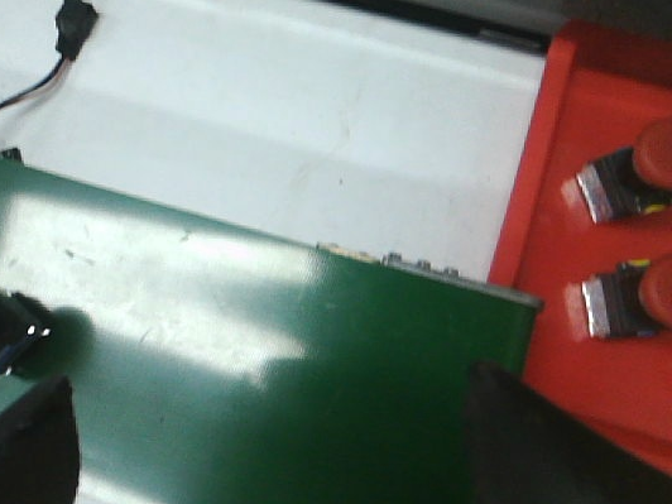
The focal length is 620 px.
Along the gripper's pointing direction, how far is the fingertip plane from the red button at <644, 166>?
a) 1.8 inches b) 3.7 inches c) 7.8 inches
c
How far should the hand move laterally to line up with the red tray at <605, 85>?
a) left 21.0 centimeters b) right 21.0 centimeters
b
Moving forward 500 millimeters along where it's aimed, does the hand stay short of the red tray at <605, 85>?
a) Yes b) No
b
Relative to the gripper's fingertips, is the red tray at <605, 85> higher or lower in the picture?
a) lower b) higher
b
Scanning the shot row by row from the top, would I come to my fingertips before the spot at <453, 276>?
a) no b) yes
a
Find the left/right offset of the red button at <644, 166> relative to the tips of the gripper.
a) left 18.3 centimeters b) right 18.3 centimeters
b
